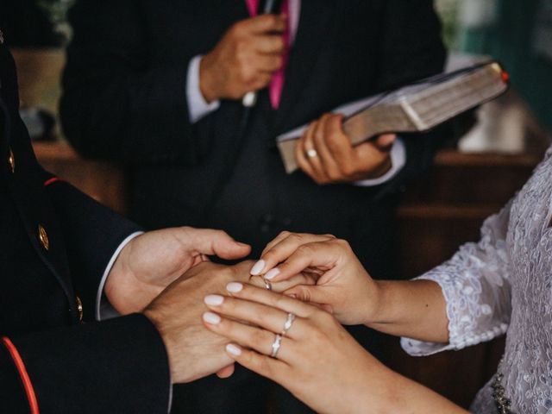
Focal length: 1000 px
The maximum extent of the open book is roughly 26.4cm.
